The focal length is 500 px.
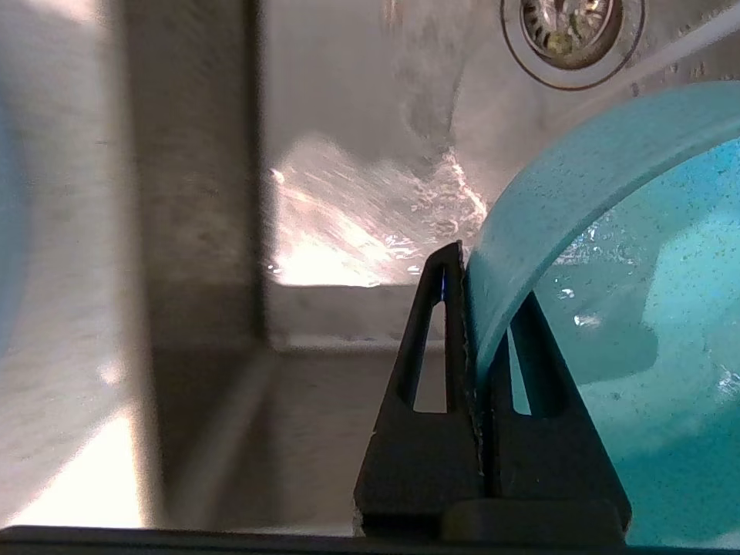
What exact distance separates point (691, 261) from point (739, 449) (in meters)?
0.057

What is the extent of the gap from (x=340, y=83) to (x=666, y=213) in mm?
295

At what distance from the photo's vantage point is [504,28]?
15.00 inches

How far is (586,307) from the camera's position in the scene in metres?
0.148

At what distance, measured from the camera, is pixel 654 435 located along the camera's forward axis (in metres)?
0.145

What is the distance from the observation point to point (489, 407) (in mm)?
87

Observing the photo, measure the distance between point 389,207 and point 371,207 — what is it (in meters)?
0.014

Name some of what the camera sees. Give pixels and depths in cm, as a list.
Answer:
- wet bowl [694, 308]: 14.4 cm

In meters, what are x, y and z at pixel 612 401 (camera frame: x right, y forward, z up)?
(0.077, 0.150, -0.039)

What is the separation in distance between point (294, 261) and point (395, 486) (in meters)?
0.333

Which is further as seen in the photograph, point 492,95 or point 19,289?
point 492,95

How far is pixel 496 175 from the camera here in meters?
0.401

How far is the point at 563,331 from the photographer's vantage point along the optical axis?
0.493 ft

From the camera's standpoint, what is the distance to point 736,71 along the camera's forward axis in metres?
0.400

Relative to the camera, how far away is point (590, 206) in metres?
0.079

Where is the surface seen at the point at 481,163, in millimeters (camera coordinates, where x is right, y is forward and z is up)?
(91, 399, 92)

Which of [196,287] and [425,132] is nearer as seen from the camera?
[196,287]

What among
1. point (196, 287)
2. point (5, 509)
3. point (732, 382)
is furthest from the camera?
point (196, 287)
